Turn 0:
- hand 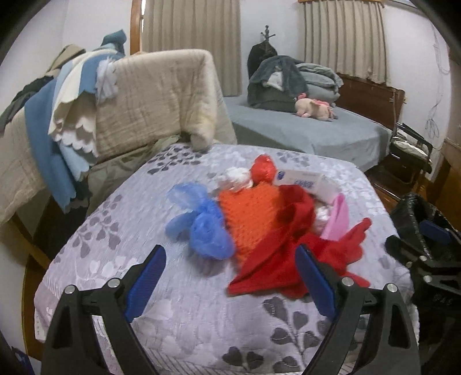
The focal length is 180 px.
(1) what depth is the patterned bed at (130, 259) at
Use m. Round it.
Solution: 0.20 metres
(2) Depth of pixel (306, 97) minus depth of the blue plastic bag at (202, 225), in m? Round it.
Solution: 0.98 metres
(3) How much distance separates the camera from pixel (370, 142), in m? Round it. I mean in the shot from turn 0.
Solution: 1.01 metres
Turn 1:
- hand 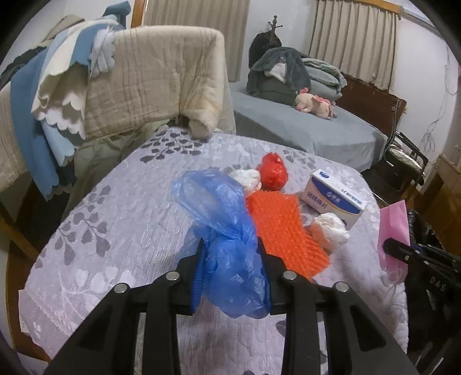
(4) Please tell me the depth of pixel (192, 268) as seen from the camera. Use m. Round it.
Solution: 0.08 metres
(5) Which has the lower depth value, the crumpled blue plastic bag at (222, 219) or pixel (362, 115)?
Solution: the crumpled blue plastic bag at (222, 219)
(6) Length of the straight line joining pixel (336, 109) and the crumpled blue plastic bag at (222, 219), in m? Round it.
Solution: 2.19 metres
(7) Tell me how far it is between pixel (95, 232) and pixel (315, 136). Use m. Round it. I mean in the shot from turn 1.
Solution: 0.80 metres
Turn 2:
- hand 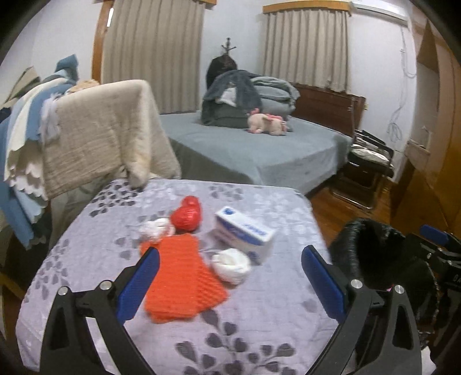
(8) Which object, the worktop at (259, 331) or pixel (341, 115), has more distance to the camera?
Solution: pixel (341, 115)
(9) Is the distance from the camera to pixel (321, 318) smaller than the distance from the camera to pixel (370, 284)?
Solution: yes
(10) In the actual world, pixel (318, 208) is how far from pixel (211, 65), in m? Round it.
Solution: 2.61 metres
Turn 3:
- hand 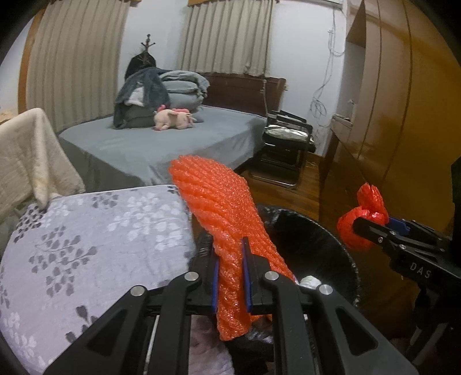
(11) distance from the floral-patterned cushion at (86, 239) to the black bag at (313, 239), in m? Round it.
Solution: 0.53 metres
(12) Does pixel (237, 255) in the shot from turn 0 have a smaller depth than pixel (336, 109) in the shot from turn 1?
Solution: yes
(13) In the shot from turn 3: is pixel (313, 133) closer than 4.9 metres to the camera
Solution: yes
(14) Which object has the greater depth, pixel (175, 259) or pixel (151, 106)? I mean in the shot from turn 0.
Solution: pixel (151, 106)
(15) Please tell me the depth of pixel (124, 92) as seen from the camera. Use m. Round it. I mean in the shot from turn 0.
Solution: 0.34 metres
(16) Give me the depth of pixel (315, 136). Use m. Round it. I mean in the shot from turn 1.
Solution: 0.67 metres
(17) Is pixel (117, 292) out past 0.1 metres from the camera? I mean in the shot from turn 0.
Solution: no
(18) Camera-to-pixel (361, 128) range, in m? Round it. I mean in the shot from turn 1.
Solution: 1.20 metres
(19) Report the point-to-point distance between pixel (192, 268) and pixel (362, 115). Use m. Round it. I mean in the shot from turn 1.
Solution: 2.65 metres
